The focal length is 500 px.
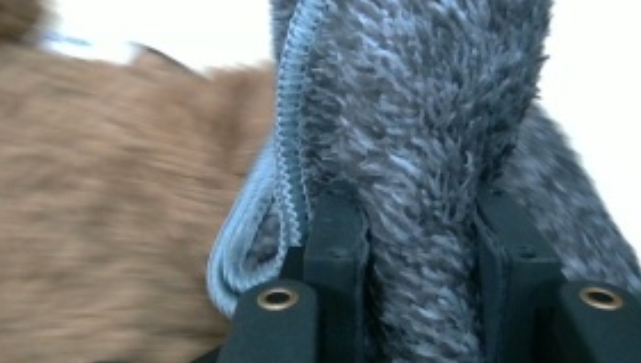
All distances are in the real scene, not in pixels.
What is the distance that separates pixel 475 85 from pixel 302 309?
4.8 centimetres

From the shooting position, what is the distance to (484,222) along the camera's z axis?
3.30 inches

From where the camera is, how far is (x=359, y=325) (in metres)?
0.078

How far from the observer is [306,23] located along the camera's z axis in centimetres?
8.9

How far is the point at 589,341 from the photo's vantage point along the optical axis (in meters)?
0.058

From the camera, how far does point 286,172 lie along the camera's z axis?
0.096 meters

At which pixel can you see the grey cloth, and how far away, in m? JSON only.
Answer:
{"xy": [432, 119], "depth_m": 0.084}

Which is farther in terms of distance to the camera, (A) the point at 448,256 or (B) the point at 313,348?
(A) the point at 448,256

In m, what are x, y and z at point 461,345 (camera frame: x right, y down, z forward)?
(0.024, 0.027, 0.080)

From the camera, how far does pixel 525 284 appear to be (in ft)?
0.236

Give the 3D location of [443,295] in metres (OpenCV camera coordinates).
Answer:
(0.021, 0.019, 0.082)

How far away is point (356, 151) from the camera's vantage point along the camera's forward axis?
3.47 inches

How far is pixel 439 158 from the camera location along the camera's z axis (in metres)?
0.085

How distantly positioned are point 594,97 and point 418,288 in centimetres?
22.8

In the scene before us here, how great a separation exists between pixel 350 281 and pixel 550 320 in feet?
0.100

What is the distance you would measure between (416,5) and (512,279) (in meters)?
0.047

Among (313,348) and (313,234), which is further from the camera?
(313,234)

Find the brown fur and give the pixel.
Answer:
(44, 234)
